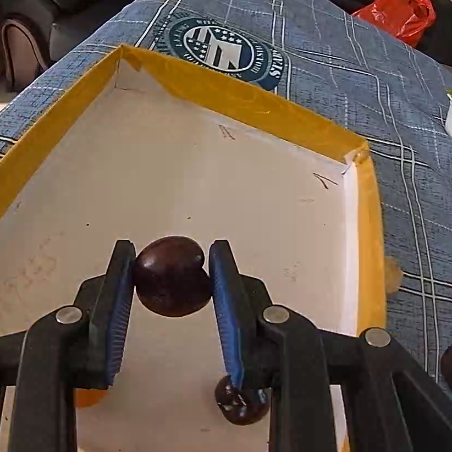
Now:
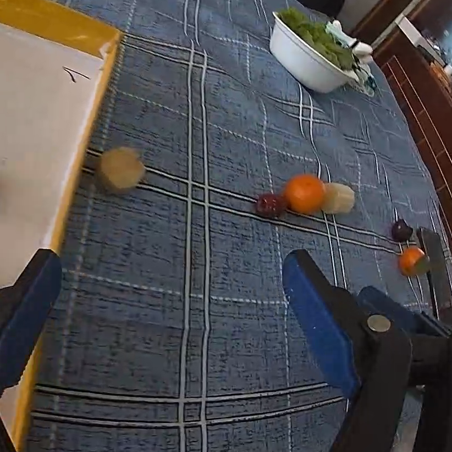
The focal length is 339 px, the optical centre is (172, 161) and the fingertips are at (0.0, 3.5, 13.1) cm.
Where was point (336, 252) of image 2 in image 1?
out of view
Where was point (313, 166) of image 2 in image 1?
out of view
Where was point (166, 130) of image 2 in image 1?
[399, 231]
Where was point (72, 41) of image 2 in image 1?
[319, 146]
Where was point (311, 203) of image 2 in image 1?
out of view
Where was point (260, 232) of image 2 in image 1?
out of view
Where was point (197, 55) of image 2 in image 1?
[406, 150]
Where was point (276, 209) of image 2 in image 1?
out of view
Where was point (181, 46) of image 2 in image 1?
[392, 142]
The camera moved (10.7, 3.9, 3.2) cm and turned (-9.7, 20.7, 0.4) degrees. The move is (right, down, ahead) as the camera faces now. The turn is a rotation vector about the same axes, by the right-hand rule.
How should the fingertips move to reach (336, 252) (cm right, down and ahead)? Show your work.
Same point in image 1: out of view, so can't triangulate
Estimated depth ~ 29.6 cm
Right of the camera ~ 16.0 cm
Down from the camera ~ 8.9 cm
Offset = (right, down, depth) - fingertips = (16.0, 8.9, 29.6) - (0.0, 3.5, 13.1) = (16.0, 5.4, 16.5) cm
Between the fingers? no
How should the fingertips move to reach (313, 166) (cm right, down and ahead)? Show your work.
Same point in image 1: out of view, so can't triangulate
Estimated depth ~ 34.5 cm
Right of the camera ~ 15.3 cm
Down from the camera ~ 0.6 cm
Offset = (right, down, depth) - fingertips = (15.3, 0.6, 34.5) - (0.0, 3.5, 13.1) = (15.3, -2.9, 21.4) cm
Between the fingers? no
